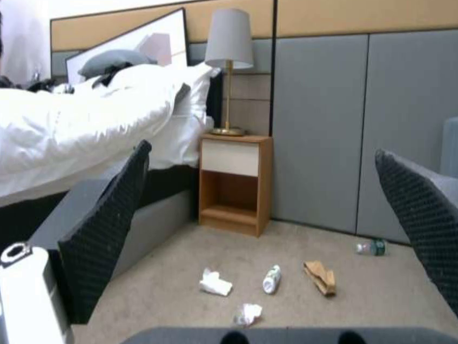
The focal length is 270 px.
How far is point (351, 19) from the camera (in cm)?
145.4
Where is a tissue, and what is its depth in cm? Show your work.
Position in the image: (215, 283)
Edges: (201, 278), (232, 289)
Apparent size = √((232 - 201)² + (289 - 278)²) = 33 px
Physical size ≈ 13.0 cm
Depth = focal length × physical size / apparent size = 270 × 13.0 / 33 = 106.4 cm
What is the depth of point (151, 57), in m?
1.87
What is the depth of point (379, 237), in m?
1.51
